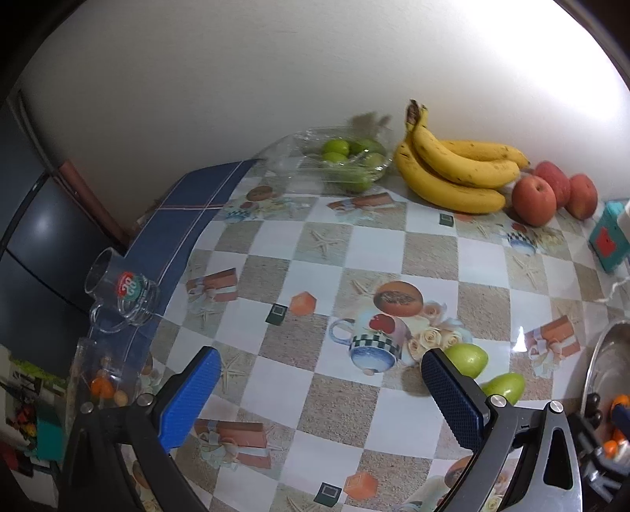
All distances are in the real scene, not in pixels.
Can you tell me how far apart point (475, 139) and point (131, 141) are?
0.889 m

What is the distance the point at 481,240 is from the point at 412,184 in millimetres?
119

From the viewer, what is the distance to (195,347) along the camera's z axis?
271 mm

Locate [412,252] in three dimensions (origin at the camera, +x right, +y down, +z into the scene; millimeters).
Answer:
(109, -29, 268)

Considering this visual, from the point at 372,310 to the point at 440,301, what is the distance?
0.074 meters

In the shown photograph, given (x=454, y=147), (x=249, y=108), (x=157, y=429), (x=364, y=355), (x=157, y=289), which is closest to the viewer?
(x=157, y=429)

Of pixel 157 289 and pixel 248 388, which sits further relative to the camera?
pixel 157 289

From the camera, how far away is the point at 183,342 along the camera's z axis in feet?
0.916

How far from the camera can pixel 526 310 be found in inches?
7.68

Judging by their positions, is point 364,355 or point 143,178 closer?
point 364,355

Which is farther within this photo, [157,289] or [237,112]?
[237,112]

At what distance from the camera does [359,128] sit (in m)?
0.362

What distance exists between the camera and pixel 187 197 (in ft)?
1.568

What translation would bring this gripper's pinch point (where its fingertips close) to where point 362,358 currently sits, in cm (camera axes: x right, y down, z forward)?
(4.2, 4.4, 9.4)

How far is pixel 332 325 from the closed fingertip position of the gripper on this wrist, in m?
0.120

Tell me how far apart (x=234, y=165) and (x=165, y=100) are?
26.5cm

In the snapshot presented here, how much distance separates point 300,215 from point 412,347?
0.231 metres

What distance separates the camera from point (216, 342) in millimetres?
268

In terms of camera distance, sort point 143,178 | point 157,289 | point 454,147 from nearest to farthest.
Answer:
point 454,147 → point 157,289 → point 143,178

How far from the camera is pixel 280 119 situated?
1.294 feet

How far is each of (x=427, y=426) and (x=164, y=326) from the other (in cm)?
35.5

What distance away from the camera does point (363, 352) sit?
227mm

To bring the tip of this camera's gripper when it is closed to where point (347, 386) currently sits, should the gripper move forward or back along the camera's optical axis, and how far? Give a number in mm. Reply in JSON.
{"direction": "forward", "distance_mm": 83}

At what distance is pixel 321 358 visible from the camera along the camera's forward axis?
23.4 centimetres

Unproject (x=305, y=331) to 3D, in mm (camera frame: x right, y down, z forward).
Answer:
(-14, 58, 252)

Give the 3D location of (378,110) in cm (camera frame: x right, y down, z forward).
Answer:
(10.2, -28.4, 33.2)

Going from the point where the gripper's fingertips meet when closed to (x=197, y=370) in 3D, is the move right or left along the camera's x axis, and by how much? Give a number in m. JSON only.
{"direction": "left", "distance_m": 0.049}
